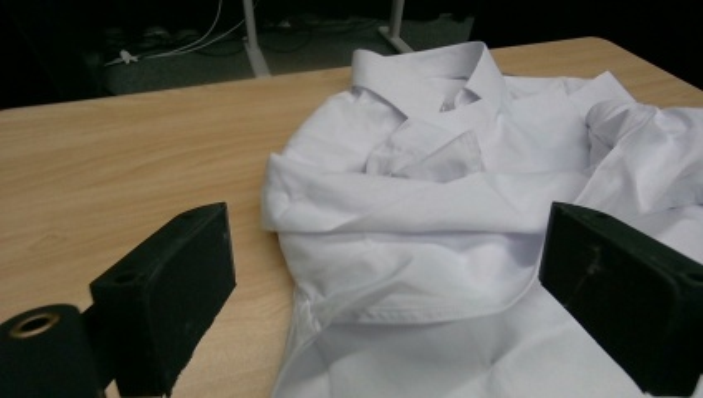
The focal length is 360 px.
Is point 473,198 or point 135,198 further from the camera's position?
point 135,198

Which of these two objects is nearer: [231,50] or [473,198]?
[473,198]

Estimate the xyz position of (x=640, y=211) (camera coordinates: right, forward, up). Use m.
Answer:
(0.207, 0.256, -0.008)

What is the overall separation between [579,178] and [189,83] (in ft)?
5.182

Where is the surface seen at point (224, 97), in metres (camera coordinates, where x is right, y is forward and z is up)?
(-0.135, 0.379, 0.108)

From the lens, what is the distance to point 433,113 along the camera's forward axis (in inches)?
13.48

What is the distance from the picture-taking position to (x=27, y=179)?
0.282 m

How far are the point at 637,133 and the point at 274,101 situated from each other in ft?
1.049

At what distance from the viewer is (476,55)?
0.413 meters

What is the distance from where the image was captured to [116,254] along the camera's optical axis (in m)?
0.244

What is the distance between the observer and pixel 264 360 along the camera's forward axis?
0.672 feet

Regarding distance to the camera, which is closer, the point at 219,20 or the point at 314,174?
the point at 314,174

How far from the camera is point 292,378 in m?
0.197

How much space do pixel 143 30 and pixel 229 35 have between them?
0.410m

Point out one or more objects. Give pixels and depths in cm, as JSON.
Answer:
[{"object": "shirt", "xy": [431, 206], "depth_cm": 22.0}]

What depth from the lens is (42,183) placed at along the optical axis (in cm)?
28.1

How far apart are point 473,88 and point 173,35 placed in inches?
73.94

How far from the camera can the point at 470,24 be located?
7.256ft
